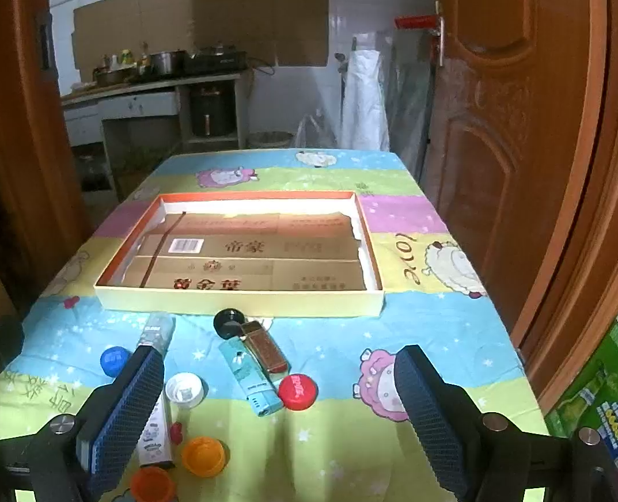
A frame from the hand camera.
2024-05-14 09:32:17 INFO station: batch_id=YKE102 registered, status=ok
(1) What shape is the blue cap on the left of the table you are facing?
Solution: Round, like a disc
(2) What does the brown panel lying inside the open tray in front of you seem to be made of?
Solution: It seems to be made of cardboard.
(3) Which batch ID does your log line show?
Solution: YKE102
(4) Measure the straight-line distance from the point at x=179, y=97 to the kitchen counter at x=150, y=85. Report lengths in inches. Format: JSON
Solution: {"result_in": 7}
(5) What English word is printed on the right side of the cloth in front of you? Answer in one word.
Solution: Love
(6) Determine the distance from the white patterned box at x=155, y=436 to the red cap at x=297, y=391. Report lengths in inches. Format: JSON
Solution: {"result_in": 5}
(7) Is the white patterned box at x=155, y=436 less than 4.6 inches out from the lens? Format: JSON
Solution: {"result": false}
